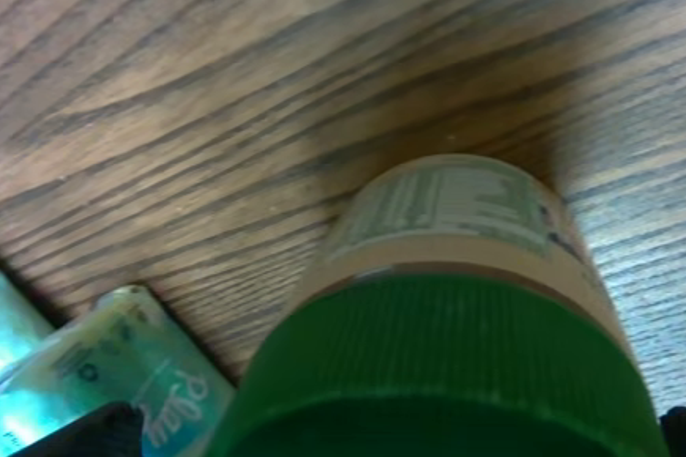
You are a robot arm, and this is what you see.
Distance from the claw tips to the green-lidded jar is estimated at 0.046m.
